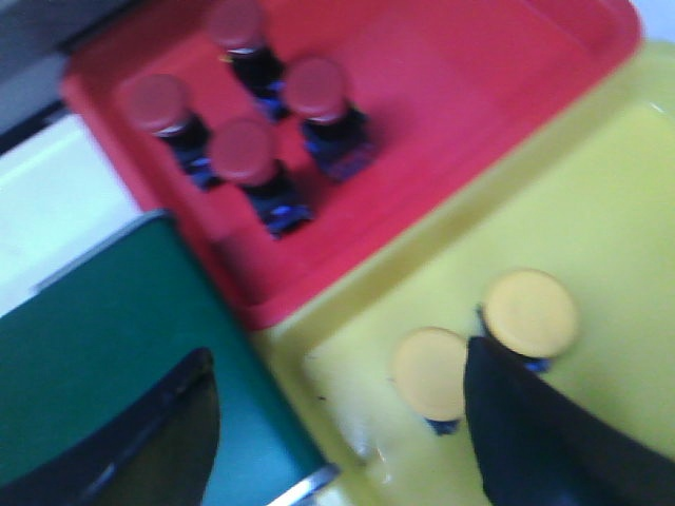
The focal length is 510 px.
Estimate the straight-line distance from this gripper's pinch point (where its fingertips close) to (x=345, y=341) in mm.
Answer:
188

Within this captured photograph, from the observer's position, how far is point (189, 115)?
29.9 cm

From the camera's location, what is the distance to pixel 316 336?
0.980 ft

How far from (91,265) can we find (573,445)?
0.251 metres

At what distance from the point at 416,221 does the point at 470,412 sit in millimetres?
191

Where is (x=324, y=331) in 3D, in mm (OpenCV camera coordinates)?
(-10, 52, 300)

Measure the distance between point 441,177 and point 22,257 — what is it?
288 mm

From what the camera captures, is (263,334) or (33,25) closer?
(263,334)

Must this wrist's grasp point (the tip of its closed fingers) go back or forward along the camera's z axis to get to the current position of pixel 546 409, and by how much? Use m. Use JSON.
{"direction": "back", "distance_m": 0.034}

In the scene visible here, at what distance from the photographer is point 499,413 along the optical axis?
3.72 inches

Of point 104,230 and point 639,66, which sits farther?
point 104,230

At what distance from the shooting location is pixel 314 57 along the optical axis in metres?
0.384

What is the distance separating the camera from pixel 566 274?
11.84 inches

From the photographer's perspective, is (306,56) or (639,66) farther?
(306,56)

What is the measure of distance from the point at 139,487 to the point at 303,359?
229 mm

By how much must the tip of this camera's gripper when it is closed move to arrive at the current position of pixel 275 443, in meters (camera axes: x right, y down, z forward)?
(-0.029, 0.054, 0.104)

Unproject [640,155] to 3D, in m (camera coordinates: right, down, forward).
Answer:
(0.184, -0.053, 0.320)

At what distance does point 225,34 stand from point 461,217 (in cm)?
17.5

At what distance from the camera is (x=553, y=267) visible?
0.996ft

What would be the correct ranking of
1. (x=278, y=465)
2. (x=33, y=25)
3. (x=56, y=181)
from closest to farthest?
(x=278, y=465) → (x=33, y=25) → (x=56, y=181)

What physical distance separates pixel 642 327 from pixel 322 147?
8.05 inches

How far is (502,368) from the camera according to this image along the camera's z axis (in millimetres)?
97

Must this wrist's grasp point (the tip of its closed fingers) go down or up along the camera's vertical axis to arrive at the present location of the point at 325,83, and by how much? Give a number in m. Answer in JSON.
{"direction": "up", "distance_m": 0.116}

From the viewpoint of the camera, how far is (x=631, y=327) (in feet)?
0.936

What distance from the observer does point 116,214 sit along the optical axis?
361 millimetres

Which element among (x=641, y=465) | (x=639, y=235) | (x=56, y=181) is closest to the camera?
(x=641, y=465)

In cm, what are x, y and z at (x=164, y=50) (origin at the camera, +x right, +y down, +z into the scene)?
(-13.4, -14.5, 39.3)
